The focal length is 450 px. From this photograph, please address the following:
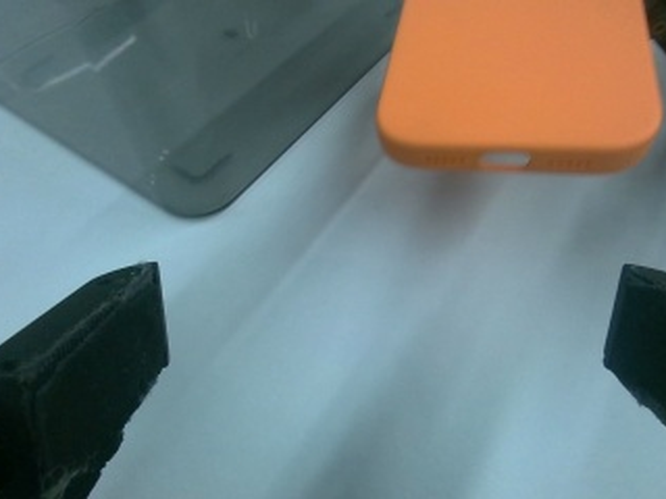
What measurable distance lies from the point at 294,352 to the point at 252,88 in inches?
5.74

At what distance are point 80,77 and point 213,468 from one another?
0.208 meters

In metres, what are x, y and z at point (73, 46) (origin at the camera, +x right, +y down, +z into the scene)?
(-0.143, -0.112, 0.252)

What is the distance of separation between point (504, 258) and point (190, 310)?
13.1 cm

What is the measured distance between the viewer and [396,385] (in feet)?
0.533

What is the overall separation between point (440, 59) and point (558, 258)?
108mm

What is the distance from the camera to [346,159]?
8.56 inches

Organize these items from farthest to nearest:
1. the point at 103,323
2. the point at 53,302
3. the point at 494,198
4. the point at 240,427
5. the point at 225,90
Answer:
1. the point at 225,90
2. the point at 494,198
3. the point at 53,302
4. the point at 240,427
5. the point at 103,323

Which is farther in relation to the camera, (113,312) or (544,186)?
(544,186)

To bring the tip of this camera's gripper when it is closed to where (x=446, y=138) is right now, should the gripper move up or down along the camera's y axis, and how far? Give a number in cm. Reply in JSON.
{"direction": "up", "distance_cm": 3.7}

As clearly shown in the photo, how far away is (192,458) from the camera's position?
0.486ft

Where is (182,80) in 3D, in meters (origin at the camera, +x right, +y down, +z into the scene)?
(-0.080, -0.090, 0.241)

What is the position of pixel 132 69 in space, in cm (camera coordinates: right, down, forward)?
(-10.8, -9.7, 24.4)

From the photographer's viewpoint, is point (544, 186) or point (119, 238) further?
point (544, 186)

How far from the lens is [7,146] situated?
0.703 ft

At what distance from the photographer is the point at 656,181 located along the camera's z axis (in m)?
0.218

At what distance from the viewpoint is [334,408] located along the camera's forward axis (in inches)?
6.21

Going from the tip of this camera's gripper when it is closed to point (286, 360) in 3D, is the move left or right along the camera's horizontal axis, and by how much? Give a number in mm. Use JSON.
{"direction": "left", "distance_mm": 30}

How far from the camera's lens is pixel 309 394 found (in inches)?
6.29

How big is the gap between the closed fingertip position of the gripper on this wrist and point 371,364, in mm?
63

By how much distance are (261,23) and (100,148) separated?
123 millimetres

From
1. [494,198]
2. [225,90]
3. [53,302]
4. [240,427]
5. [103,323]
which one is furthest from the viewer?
[225,90]

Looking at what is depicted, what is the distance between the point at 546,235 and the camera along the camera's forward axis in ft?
0.651

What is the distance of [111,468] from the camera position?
0.145 meters

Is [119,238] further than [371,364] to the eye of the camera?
Yes

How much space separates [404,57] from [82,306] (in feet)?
0.369

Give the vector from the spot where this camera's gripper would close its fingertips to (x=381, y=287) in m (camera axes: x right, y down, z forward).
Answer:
(0.007, 0.008, 0.069)
